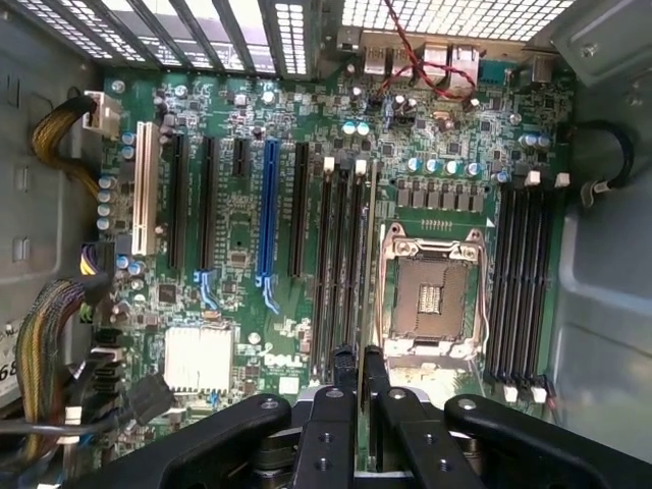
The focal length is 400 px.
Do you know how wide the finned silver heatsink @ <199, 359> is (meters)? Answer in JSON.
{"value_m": 0.044}
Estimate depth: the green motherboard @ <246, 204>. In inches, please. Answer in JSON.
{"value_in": 10.8}
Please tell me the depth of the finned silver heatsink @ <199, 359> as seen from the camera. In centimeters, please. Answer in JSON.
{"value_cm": 27.0}
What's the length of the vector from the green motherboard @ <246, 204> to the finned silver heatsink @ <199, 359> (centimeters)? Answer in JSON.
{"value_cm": 10.9}
